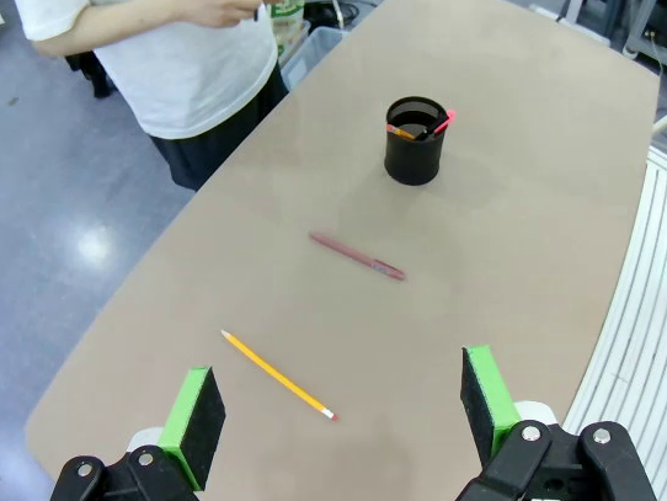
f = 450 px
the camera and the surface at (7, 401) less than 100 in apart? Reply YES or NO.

YES

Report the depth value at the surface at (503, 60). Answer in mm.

745

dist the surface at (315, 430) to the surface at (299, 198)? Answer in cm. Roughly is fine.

32

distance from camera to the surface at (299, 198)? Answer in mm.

642

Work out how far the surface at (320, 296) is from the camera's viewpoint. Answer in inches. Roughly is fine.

23

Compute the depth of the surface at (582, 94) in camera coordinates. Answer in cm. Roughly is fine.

70

